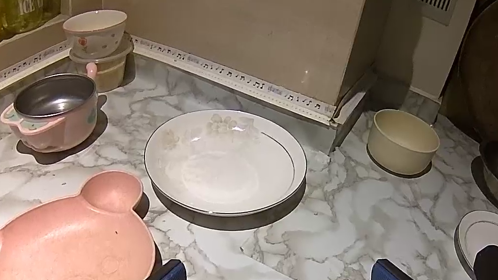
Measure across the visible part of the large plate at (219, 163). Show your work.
True size ≈ 20.1 cm
Edges: (145, 163), (306, 163)
Apparent size = 306 - 145 = 161 px
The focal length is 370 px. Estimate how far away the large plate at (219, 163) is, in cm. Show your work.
Depth = focal length · true size / apparent size = 370 · 20.1 / 161 = 46.2 cm
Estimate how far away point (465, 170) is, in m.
0.596
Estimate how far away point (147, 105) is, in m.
0.564
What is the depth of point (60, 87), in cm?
46.7
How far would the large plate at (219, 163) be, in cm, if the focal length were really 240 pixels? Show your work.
Depth = focal length · true size / apparent size = 240 · 20.1 / 161 = 30.0 cm
